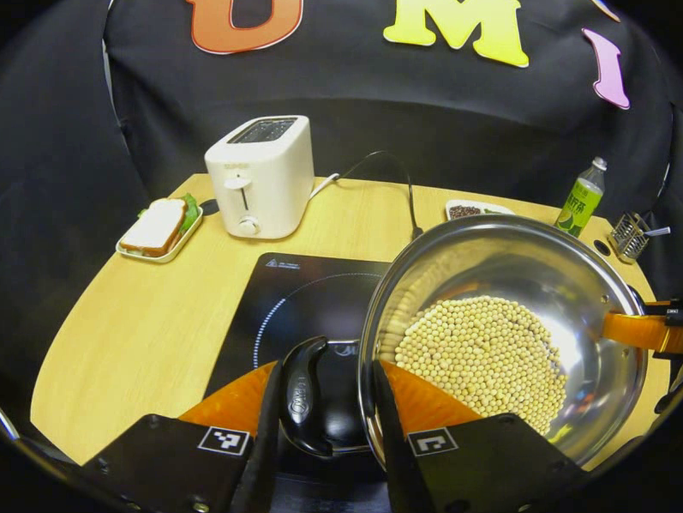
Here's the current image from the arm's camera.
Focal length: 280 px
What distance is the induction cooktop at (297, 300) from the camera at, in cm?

It's about 26.8 centimeters away.

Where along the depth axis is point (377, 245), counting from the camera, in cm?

Maybe 40.1 centimeters.

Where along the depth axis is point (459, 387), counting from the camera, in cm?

Approximately 15.9 centimeters.

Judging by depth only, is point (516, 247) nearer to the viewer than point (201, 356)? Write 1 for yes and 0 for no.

1

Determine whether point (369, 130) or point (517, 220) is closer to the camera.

Point (517, 220).

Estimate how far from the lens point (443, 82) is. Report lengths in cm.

Estimated at 42.7 centimeters.

